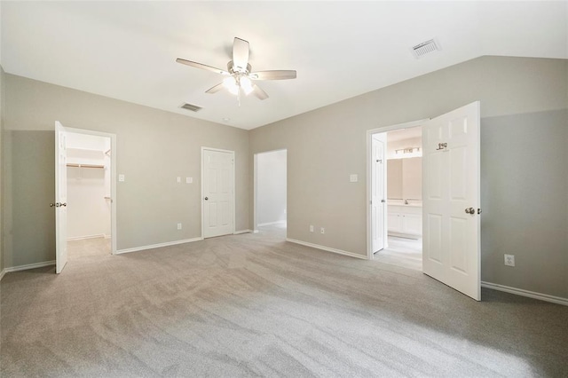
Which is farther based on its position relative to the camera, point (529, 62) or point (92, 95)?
point (92, 95)

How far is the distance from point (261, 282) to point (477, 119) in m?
3.03

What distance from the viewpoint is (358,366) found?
4.77ft

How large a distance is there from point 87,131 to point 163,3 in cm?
297

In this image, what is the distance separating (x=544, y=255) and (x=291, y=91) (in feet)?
12.2

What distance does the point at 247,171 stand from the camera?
598 centimetres

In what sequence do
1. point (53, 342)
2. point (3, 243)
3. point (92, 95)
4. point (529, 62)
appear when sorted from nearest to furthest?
point (53, 342), point (529, 62), point (3, 243), point (92, 95)

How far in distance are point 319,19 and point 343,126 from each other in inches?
83.5

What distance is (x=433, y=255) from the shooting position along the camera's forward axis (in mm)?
2869

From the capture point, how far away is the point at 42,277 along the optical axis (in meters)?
2.91

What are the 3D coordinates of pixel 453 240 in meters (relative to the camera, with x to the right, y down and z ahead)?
(2.02, 0.61, 2.60)

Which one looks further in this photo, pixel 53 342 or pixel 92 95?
pixel 92 95

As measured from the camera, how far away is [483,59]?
2580 mm

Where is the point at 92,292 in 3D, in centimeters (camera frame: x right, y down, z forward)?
(-219, 119, 250)

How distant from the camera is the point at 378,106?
3.51 metres

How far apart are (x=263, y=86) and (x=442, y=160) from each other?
8.84 ft

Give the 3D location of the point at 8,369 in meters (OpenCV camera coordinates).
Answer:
(-1.79, 1.17, 1.41)

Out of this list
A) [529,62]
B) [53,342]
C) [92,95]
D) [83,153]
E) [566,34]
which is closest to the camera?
[53,342]

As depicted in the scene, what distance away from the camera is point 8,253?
3.08 m

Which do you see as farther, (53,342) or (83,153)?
(83,153)

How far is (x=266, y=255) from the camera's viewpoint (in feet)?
12.5

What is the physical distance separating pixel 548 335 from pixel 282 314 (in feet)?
7.00

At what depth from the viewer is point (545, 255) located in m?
2.30
